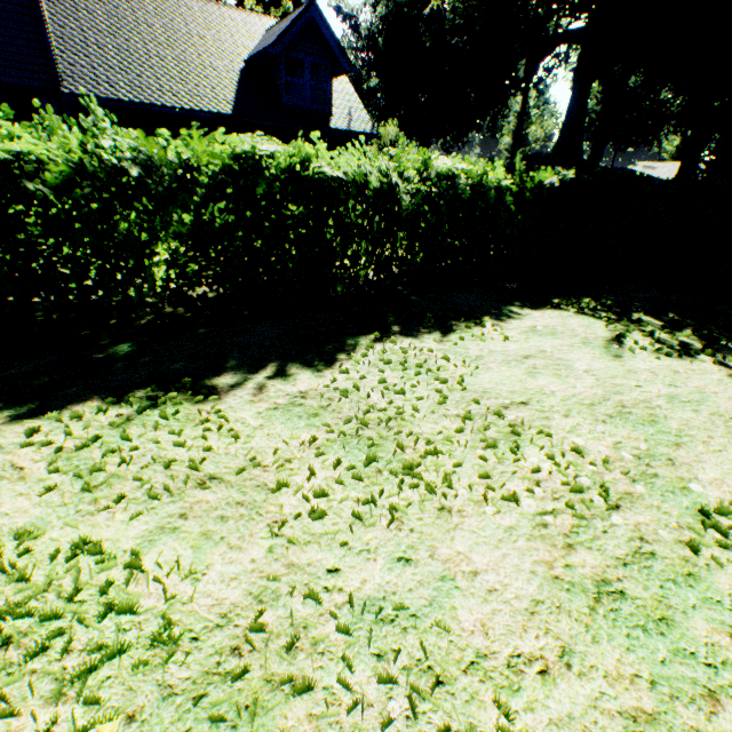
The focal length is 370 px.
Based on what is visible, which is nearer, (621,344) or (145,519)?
(145,519)

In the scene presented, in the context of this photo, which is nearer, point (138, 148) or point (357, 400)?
point (357, 400)

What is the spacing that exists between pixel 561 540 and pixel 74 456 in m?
3.57

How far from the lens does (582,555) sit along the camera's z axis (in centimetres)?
229

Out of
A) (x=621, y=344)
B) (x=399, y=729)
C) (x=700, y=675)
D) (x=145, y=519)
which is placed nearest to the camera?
(x=399, y=729)

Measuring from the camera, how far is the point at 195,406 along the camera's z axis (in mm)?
3482

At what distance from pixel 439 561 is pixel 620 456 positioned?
77.6 inches

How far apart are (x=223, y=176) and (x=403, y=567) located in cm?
501

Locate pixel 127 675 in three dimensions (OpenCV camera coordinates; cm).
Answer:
(-112, 146, 172)

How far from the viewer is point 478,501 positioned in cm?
275

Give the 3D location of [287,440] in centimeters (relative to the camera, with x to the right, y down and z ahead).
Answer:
(-71, 68, 331)

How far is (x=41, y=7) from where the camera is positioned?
9.33 metres

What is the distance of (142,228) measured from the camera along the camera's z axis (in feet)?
14.5

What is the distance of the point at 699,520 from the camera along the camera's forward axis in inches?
103

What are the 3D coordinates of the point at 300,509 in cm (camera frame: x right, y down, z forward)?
(-48, 105, 269)

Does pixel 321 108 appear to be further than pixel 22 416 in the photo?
Yes

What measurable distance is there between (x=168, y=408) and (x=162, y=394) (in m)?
0.29

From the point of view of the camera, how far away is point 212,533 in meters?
2.46

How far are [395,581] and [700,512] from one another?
91.7 inches

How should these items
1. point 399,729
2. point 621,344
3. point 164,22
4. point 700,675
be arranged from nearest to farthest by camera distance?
point 399,729, point 700,675, point 621,344, point 164,22

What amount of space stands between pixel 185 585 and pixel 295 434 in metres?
1.45

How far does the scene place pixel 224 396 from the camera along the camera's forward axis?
369cm

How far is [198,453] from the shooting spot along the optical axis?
3041 mm
